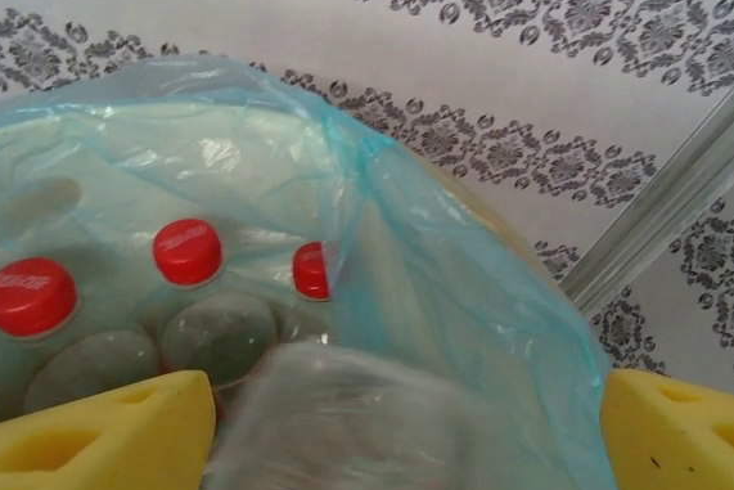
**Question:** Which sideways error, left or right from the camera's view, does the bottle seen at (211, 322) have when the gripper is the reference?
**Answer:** left

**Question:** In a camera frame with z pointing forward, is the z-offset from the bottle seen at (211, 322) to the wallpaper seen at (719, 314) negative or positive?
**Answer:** positive

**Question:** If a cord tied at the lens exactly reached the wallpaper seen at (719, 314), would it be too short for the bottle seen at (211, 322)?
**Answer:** no

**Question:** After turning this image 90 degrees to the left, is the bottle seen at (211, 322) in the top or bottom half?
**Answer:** bottom

